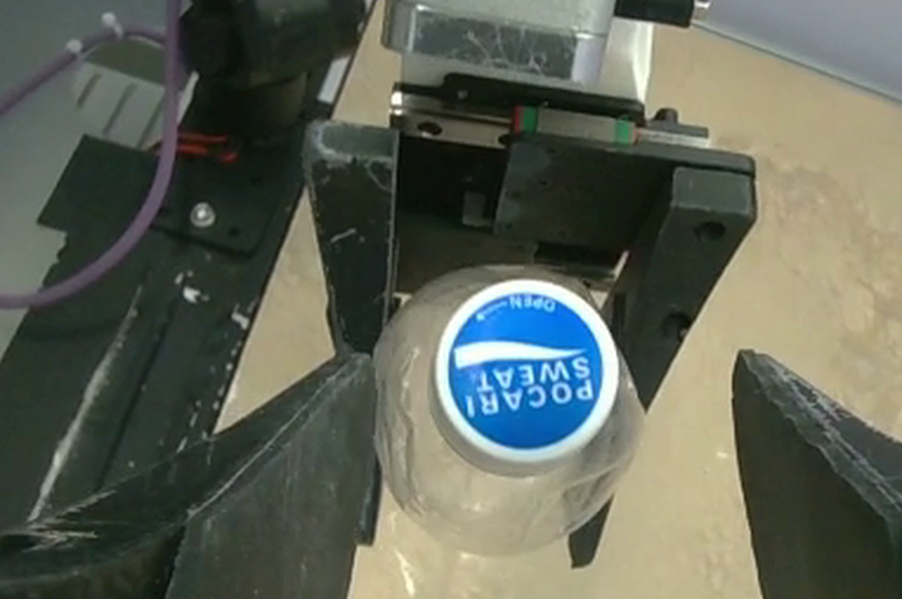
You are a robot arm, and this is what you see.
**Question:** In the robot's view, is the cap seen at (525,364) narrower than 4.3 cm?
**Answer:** Yes

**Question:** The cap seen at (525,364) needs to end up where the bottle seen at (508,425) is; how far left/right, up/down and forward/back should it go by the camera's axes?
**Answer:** Left by 0.2 cm; down by 0.9 cm; back by 0.2 cm

